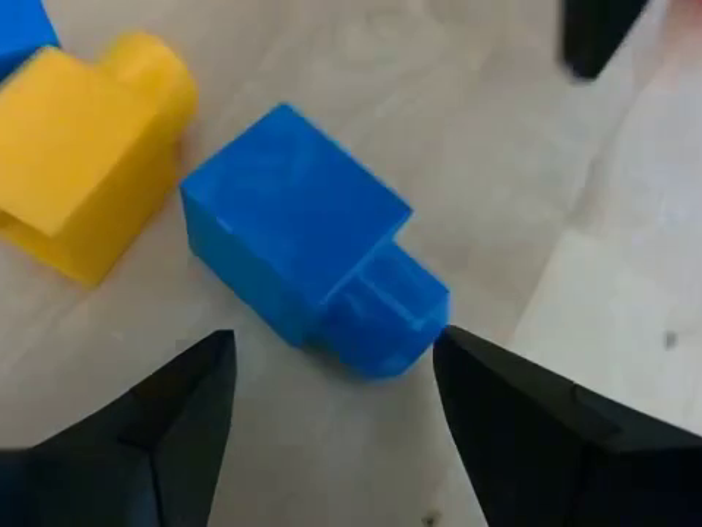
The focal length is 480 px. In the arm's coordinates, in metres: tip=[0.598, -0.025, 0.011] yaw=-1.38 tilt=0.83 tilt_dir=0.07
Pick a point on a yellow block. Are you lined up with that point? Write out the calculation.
Yellow block: at (62, 173)
Going straight down, the gripper lands at: (330, 346)
Offset right in the image ≈ -0.057 m
Offset up in the image ≈ 0.024 m
Image right, in the arm's axes = (cos(yaw), sin(yaw)) = (cos(-1.38), sin(-1.38)) = (0.190, -0.982)
Image up, in the arm's axes = (-sin(yaw), cos(yaw)) = (0.982, 0.190)
Move = offset right · image right + offset up · image up = -0.057 · (0.190, -0.982) + 0.024 · (0.982, 0.190) = (0.013, 0.061) m
New position = tip + move = (0.598, -0.025) + (0.013, 0.061) = (0.611, 0.036) m
Distance to move = √(0.013² + 0.061²) = 0.062 m
Lined up (within 0.02 m)? 0.062 ≥ 0.02, so no
